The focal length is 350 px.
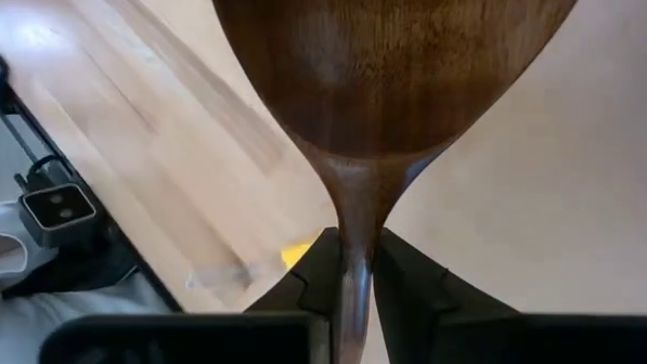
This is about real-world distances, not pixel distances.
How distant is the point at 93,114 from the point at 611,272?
40.3cm

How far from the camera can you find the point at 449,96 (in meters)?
0.072

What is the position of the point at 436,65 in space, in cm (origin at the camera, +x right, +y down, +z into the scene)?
(2.3, -2.3, 7.0)

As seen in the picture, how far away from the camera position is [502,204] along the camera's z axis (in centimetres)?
15.9

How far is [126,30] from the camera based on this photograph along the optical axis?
0.926ft

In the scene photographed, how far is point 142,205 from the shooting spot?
1.054 ft

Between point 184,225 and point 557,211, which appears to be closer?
point 557,211

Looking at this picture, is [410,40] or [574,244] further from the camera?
[574,244]

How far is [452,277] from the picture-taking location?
71 mm

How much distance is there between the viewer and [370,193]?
0.263ft

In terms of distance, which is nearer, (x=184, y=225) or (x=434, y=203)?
(x=434, y=203)

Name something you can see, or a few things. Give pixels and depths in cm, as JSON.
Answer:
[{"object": "wooden spoon", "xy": [389, 65], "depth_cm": 7.1}]

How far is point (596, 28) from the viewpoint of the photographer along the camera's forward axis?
130 millimetres

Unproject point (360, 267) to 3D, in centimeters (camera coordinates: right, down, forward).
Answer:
(0.9, 2.1, 8.8)

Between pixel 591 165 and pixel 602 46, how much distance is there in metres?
0.045

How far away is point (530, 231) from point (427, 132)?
0.111 m

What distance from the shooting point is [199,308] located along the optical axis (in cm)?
30.5

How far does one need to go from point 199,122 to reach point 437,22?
0.222m
